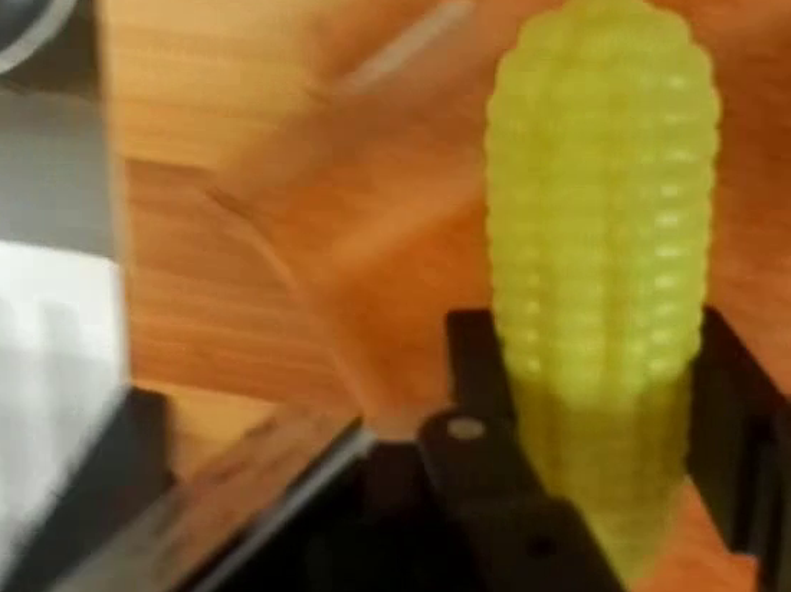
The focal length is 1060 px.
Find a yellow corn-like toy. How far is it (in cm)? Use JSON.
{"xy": [606, 99], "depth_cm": 12.7}
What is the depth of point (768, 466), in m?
0.124
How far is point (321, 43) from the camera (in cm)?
22.7
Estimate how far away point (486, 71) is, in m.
0.204
